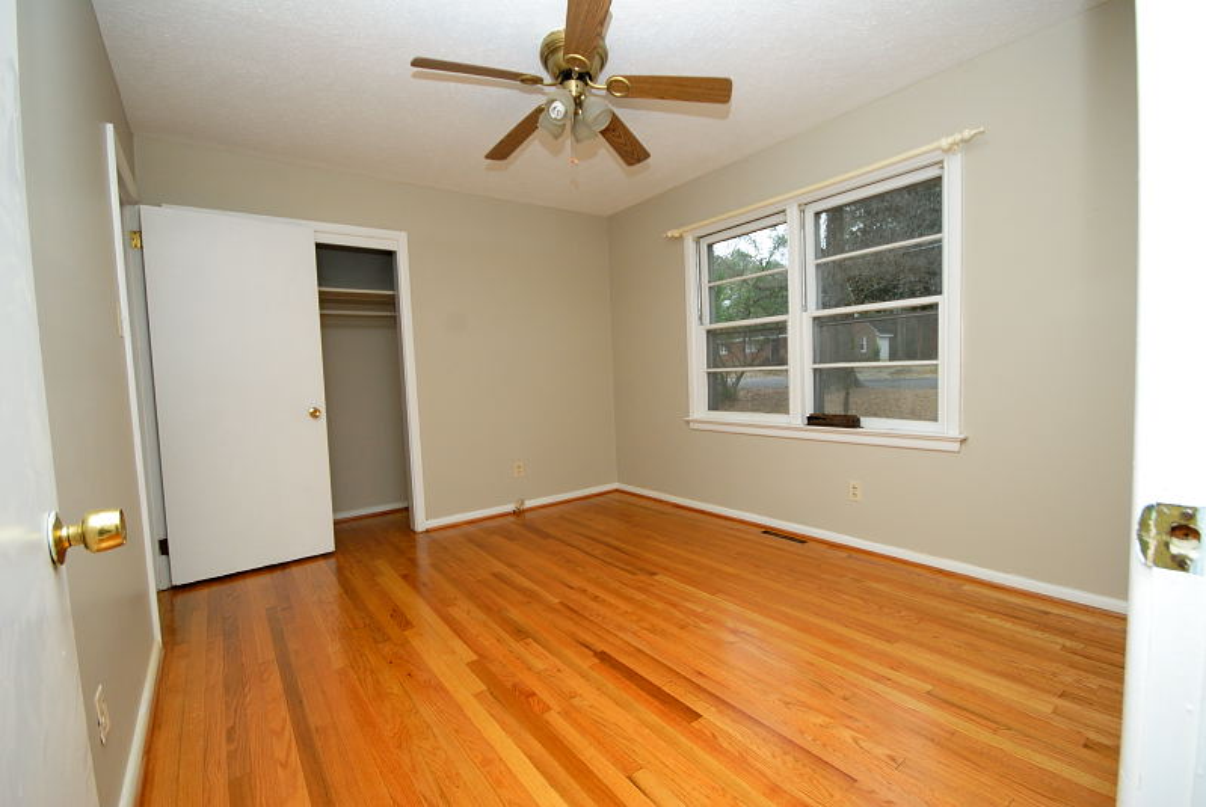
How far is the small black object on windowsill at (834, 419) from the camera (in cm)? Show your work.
Edges: (806, 419), (861, 421)
Actual size: about 33.7 cm
Size in the image = sqrt((861 - 806)^2 + (421 - 419)^2) = 55 px
Focal length: about 520 px
Depth = focal length * actual size / size in the image = 520 * 33.7 / 55 = 318.6 cm
